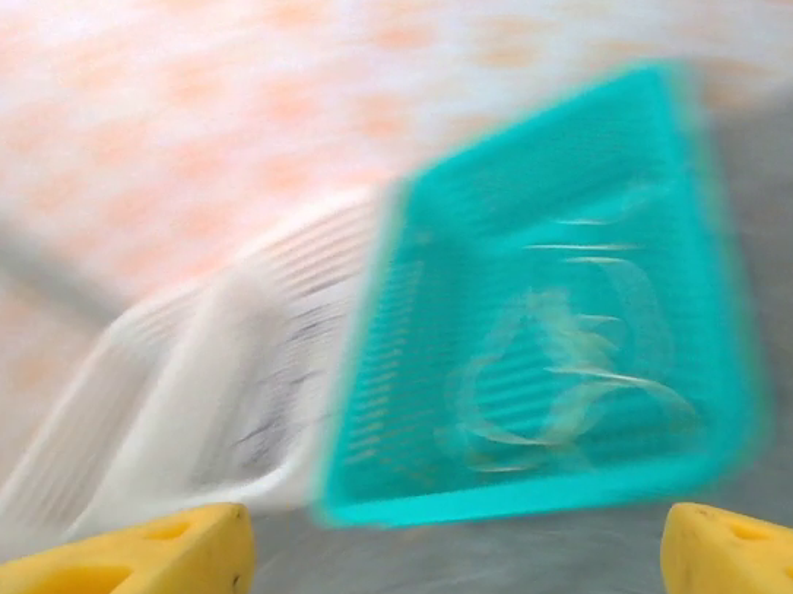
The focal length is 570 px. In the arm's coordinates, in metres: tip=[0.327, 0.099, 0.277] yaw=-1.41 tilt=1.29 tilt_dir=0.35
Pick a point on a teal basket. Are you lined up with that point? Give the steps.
Teal basket: at (555, 349)
Spot straight below the gripper: below the image
Gap right in the image ≈ -0.073 m
Gap up in the image ≈ 0.263 m
Image right, in the arm's axes = (cos(yaw), sin(yaw)) = (cos(-1.41), sin(-1.41)) = (0.160, -0.987)
Image up, in the arm's axes = (-sin(yaw), cos(yaw)) = (0.987, 0.160)
Move = gap right · image right + gap up · image up = -0.073 · (0.160, -0.987) + 0.263 · (0.987, 0.160) = (0.248, 0.114) m
Goal = tip + move = (0.327, 0.099) + (0.248, 0.114) = (0.575, 0.213) m
Distance to move = √(0.248² + 0.114²) = 0.273 m
Lined up (within 0.02 m)? 0.273 ≥ 0.02, so no
